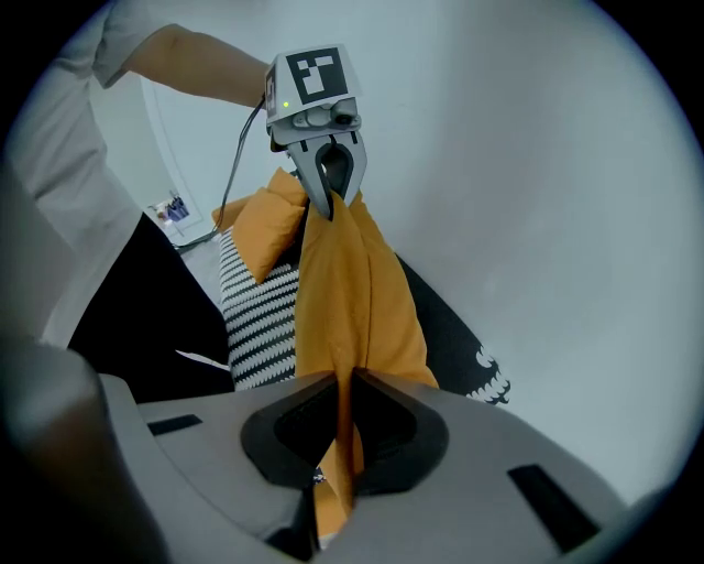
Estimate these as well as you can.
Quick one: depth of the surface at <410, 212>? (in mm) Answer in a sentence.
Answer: The distance between the lens and the surface at <410, 212> is 395 mm.
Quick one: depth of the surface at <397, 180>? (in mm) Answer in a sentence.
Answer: The distance between the lens and the surface at <397, 180> is 380 mm.
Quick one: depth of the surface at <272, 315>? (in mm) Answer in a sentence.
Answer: The distance between the lens and the surface at <272, 315> is 662 mm.
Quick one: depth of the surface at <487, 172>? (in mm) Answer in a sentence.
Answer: The distance between the lens and the surface at <487, 172> is 198 mm.
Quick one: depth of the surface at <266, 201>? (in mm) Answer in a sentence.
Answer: The distance between the lens and the surface at <266, 201> is 796 mm.
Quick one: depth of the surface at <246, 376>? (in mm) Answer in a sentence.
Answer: The distance between the lens and the surface at <246, 376> is 513 mm.
